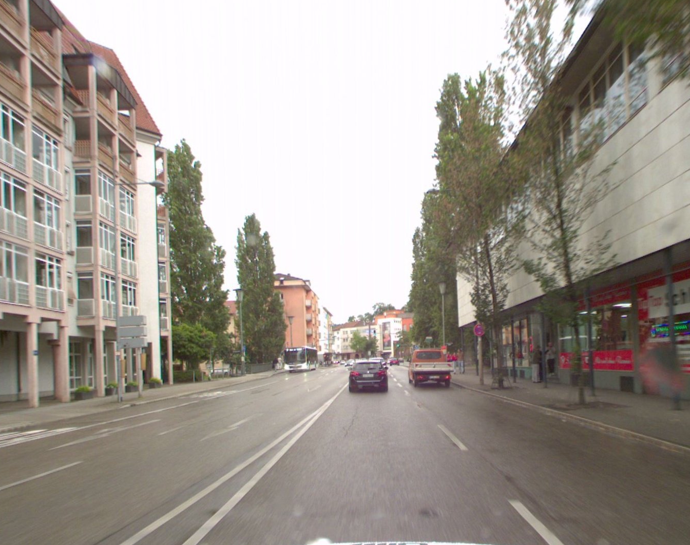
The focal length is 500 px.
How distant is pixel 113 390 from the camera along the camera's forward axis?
27.8m

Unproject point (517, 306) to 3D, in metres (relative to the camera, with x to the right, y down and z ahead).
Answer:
(8.29, 1.63, 23.31)

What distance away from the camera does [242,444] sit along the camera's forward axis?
30.4 feet

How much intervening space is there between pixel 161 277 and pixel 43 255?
1641cm

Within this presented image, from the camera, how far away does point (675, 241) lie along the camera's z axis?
10805mm

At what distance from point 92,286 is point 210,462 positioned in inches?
914

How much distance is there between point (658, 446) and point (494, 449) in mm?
2674

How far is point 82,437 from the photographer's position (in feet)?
40.8

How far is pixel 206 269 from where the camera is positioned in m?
55.2

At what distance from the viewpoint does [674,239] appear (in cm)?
1081

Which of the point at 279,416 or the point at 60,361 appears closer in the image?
the point at 279,416

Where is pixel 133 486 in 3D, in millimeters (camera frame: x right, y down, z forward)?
(-2714, 2737, 6296)

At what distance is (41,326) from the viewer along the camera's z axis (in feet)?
80.8

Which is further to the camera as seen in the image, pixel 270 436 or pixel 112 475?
pixel 270 436

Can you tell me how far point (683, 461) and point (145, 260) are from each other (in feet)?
120

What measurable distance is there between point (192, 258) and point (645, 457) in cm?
5168

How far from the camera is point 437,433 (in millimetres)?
9474

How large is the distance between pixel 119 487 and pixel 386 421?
6.68m

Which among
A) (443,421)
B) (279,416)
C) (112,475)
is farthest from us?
(279,416)

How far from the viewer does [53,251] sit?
2432cm

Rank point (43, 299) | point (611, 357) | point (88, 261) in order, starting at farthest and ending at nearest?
1. point (88, 261)
2. point (43, 299)
3. point (611, 357)

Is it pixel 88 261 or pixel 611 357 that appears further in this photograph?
pixel 88 261

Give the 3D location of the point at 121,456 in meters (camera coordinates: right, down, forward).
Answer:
(-4.08, 3.35, 9.06)
